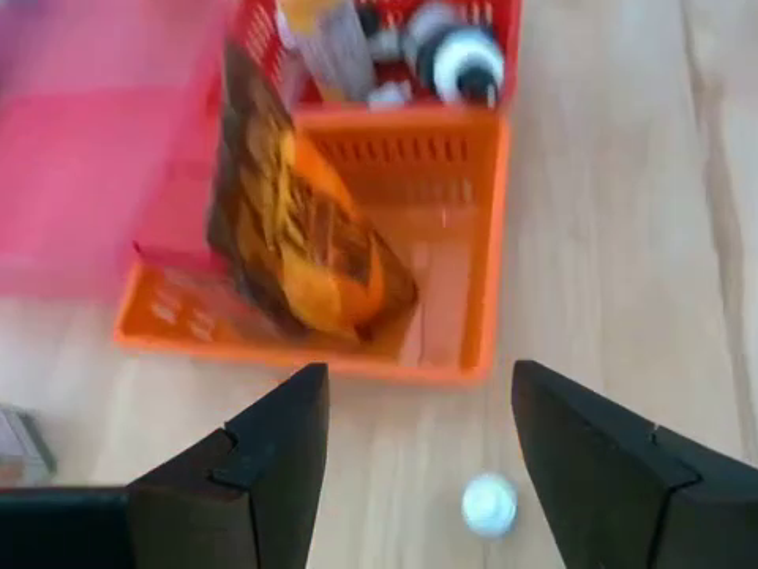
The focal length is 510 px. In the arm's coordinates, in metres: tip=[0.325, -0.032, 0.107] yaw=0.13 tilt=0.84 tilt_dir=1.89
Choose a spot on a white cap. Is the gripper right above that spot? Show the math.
White cap: at (490, 495)
Going straight down, the gripper lands at: (455, 459)
Error right in the image ≈ 0.012 m
Error up in the image ≈ -0.016 m
Image right, in the arm's axes = (cos(yaw), sin(yaw)) = (cos(0.13), sin(0.13)) = (0.992, 0.130)
Image up, in the arm's axes = (-sin(yaw), cos(yaw)) = (-0.130, 0.992)
Move = error right × image right + error up × image up = 0.012 × (0.992, 0.130) + (-0.016) × (-0.130, 0.992) = (0.014, -0.014) m
Goal = tip + move = (0.325, -0.032) + (0.014, -0.014) = (0.339, -0.046) m
Length of the move = √(0.014² + (-0.014)²) = 0.01980 m
Lined up (within 0.02 m)? 0.01980 < 0.02, so yes
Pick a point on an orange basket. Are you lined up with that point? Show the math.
Orange basket: at (420, 158)
Going straight down, the gripper lands at: (455, 459)
Error right in the image ≈ -0.003 m
Error up in the image ≈ 0.122 m
Image right, in the arm's axes = (cos(yaw), sin(yaw)) = (cos(0.13), sin(0.13)) = (0.992, 0.130)
Image up, in the arm's axes = (-sin(yaw), cos(yaw)) = (-0.130, 0.992)
Move = error right × image right + error up × image up = -0.003 × (0.992, 0.130) + 0.122 × (-0.130, 0.992) = (-0.019, 0.121) m
Goal = tip + move = (0.325, -0.032) + (-0.019, 0.121) = (0.306, 0.089) m
Length of the move = √((-0.019)² + 0.121²) = 0.122 m
Lined up (within 0.02 m)? 0.122 ≥ 0.02, so no
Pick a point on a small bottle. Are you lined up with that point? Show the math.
Small bottle: at (346, 70)
Going straight down, the gripper lands at: (455, 459)
Error right in the image ≈ -0.039 m
Error up in the image ≈ 0.190 m
Image right, in the arm's axes = (cos(yaw), sin(yaw)) = (cos(0.13), sin(0.13)) = (0.992, 0.130)
Image up, in the arm's axes = (-sin(yaw), cos(yaw)) = (-0.130, 0.992)
Move = error right × image right + error up × image up = -0.039 × (0.992, 0.130) + 0.190 × (-0.130, 0.992) = (-0.063, 0.183) m
Goal = tip + move = (0.325, -0.032) + (-0.063, 0.183) = (0.262, 0.151) m
Length of the move = √((-0.063)² + 0.183²) = 0.194 m
Lined up (within 0.02 m)? 0.194 ≥ 0.02, so no
